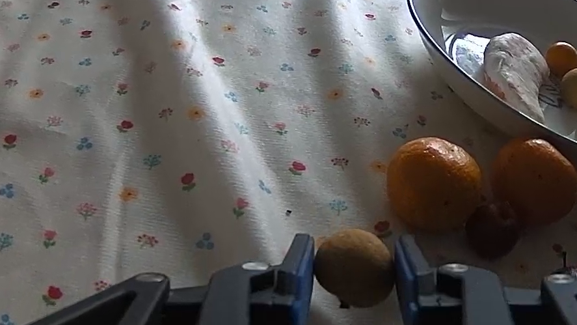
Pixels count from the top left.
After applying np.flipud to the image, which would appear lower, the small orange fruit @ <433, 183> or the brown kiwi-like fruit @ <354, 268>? The small orange fruit.
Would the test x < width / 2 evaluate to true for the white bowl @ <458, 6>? No.
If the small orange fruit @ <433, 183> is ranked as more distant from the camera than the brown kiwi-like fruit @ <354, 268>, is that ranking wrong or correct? Correct.
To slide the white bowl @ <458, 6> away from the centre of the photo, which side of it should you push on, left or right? Left.
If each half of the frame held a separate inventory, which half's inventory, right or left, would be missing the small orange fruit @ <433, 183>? Left.
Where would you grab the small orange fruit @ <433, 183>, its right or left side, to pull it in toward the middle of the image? Left.
